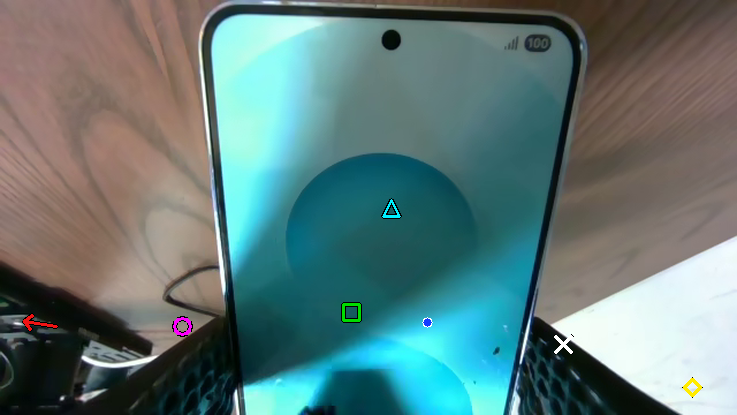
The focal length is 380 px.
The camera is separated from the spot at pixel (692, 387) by 47.1 centimetres.
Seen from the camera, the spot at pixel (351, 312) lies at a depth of 8.6 centimetres.
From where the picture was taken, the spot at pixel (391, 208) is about 7.8 centimetres away.
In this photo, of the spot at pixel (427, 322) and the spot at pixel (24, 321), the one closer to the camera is the spot at pixel (427, 322).
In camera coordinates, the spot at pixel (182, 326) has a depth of 54.1 centimetres.
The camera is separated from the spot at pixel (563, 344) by 7.9 centimetres.
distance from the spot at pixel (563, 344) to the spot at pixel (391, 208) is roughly 4.7 centimetres
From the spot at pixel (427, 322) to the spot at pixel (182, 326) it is 55.8 centimetres.
